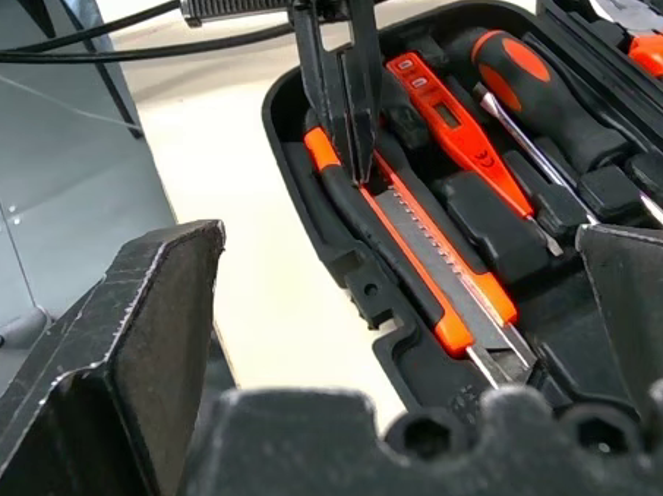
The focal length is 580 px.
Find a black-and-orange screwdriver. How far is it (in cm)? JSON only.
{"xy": [455, 130], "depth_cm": 24.6}
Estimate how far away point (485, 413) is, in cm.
5.0
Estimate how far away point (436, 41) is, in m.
0.28
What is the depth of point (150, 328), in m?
0.07
